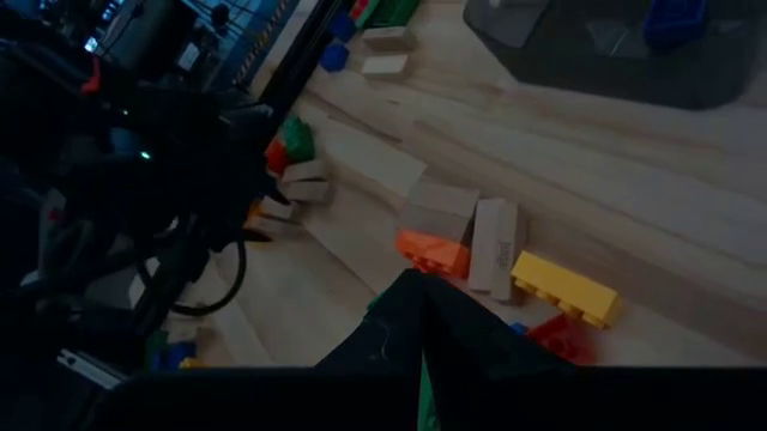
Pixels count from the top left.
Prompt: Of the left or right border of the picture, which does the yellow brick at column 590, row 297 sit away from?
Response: Left.

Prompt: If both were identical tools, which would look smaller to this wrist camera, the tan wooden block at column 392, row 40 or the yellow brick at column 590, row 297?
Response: The tan wooden block.

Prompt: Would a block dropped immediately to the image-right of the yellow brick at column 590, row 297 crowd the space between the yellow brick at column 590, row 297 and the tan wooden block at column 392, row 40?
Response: No.

